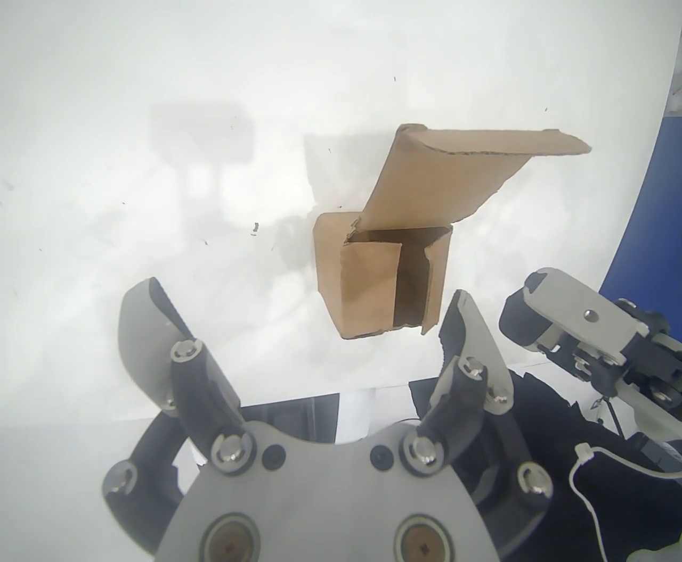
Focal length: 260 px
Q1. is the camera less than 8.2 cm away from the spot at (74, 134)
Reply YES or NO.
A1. NO

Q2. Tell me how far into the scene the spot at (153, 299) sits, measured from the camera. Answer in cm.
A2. 8.4 cm

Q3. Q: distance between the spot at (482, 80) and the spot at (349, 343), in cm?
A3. 29.2 cm

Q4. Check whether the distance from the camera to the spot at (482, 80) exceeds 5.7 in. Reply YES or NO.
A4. YES

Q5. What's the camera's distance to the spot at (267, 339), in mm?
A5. 270 mm

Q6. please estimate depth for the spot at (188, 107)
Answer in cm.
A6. 18.1 cm

